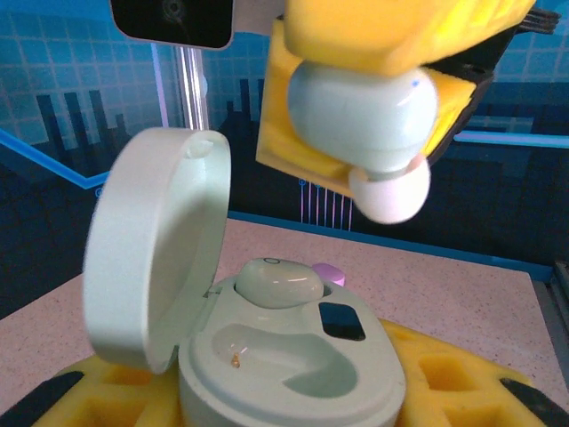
Of the two ends of the x-interval covering the pale earbud at column 269, row 282 and the lid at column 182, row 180, which, right or left, is set by the pale earbud at column 269, row 282?
Options: left | right
right
If this photo were flipped upside down, would the pale earbud at column 269, row 282 appear above the lid?
Options: yes | no
yes
Suppose the lid gets bumped leftward in the photo. Does that move it toward the centre?
Options: no | yes
no
If the items were listed from top to bottom as they appear in the image, would the lid come before the pale earbud at column 269, row 282?
Options: no | yes
yes
